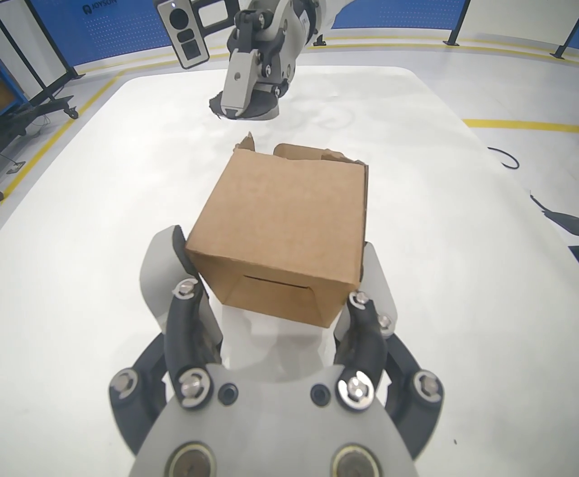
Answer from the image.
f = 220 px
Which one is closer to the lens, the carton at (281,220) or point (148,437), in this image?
Point (148,437).
